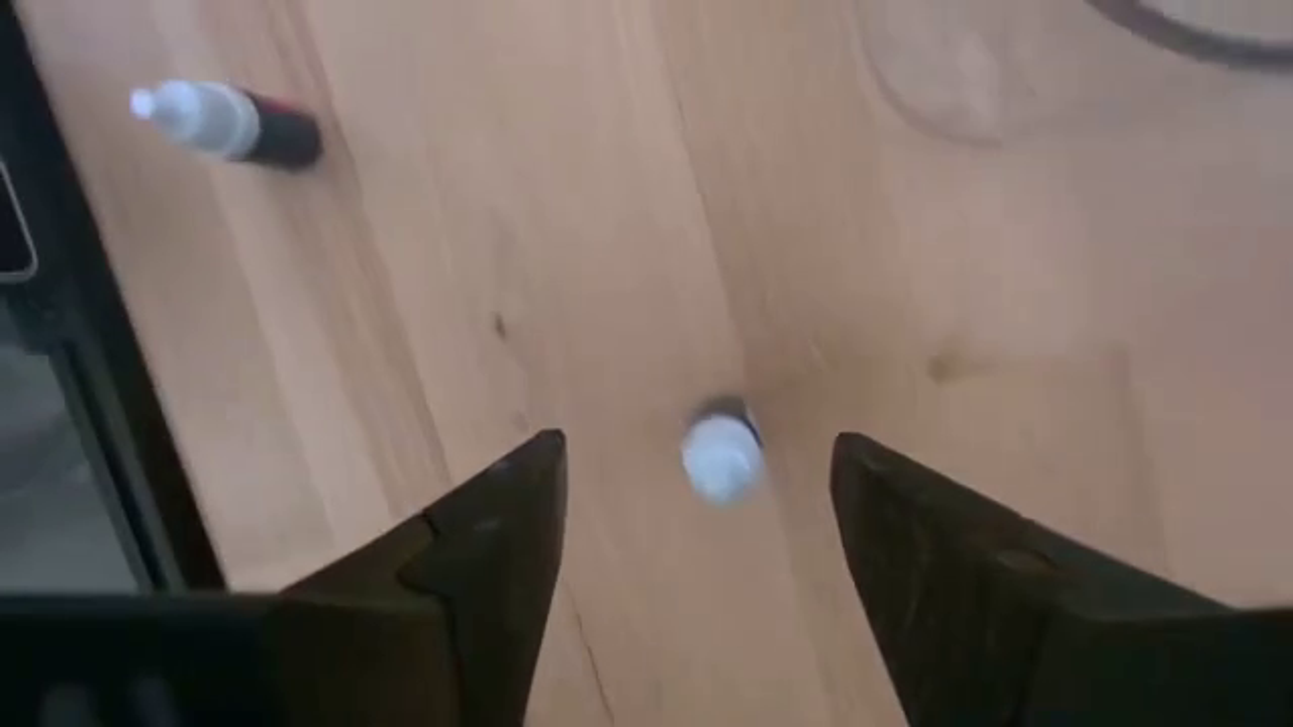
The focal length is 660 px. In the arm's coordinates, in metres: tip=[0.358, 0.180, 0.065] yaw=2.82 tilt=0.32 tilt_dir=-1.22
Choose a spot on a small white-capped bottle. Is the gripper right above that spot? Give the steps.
Small white-capped bottle: pixel (720, 445)
Spot straight below the gripper: (730, 428)
Gap right in the image ≈ -0.001 m
Gap up in the image ≈ -0.003 m
Image right, in the arm's axes = (cos(yaw), sin(yaw)) = (cos(2.82), sin(2.82)) = (-0.949, 0.316)
Image up, in the arm's axes = (-sin(yaw), cos(yaw)) = (-0.316, -0.949)
Move = gap right × image right + gap up × image up = -0.001 × (-0.949, 0.316) + (-0.003) × (-0.316, -0.949) = (0.002, 0.003) m
New position = tip + move = (0.358, 0.180) + (0.002, 0.003) = (0.360, 0.183) m
Distance to move = √(0.002² + 0.003²) = 0.004 m
Lined up (within 0.02 m)? 0.004 < 0.02, so yes
